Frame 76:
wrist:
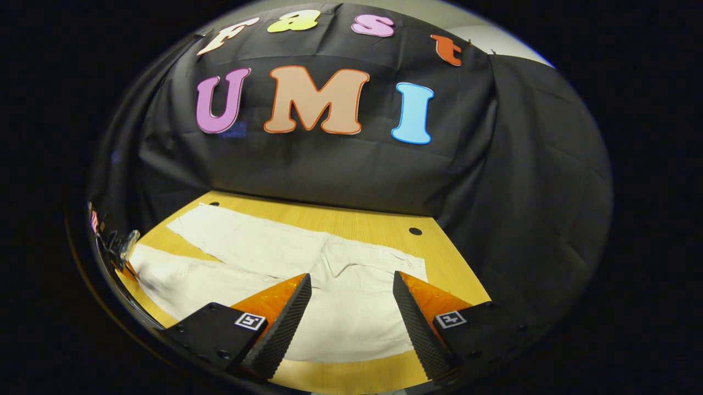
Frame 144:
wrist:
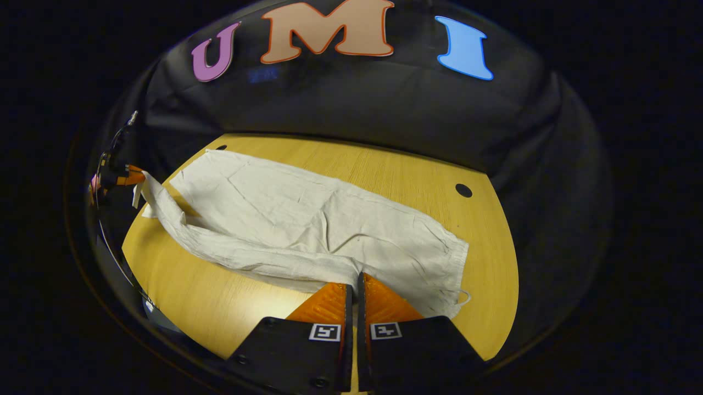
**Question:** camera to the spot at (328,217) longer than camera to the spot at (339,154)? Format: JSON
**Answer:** {"estimate": false}

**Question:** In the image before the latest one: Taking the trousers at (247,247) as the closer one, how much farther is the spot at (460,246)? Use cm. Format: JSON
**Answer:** {"estimate_cm": 37}

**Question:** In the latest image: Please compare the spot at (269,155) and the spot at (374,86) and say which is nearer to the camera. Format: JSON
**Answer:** {"estimate": "spot at (374,86)"}

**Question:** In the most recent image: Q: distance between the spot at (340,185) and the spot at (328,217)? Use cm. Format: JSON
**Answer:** {"estimate_cm": 10}

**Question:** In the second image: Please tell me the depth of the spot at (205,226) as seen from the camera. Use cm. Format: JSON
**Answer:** {"estimate_cm": 27}

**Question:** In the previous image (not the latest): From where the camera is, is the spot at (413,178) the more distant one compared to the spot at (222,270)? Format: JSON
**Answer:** {"estimate": true}

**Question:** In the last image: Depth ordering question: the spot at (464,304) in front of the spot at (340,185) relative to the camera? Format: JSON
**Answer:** {"estimate": true}

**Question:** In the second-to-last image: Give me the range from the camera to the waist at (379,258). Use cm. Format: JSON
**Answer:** {"estimate_cm": 44}

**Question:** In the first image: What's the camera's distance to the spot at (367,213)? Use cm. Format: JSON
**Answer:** {"estimate_cm": 71}

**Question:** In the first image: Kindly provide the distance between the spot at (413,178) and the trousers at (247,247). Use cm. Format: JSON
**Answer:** {"estimate_cm": 62}

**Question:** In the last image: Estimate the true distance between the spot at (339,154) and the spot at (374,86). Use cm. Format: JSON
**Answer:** {"estimate_cm": 23}

